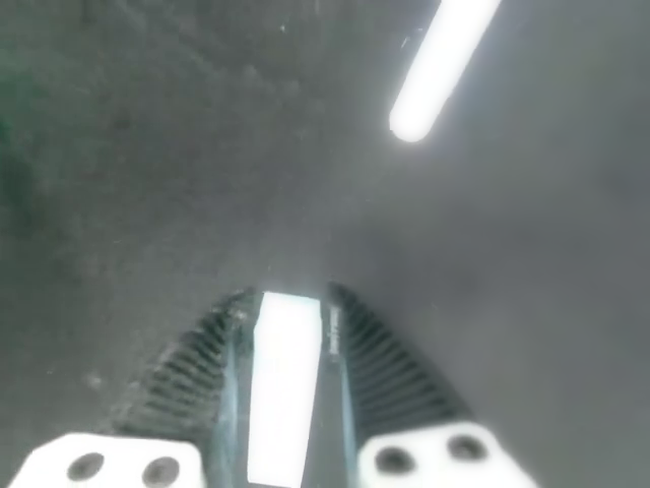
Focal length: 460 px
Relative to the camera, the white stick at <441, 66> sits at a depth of 14 centimetres.
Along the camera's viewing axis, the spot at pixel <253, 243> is 16 centimetres out.
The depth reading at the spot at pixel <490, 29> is 13 centimetres.
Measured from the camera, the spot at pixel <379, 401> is 9 centimetres away.
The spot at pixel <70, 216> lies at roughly 15 centimetres from the camera.
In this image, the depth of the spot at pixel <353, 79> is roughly 14 centimetres.
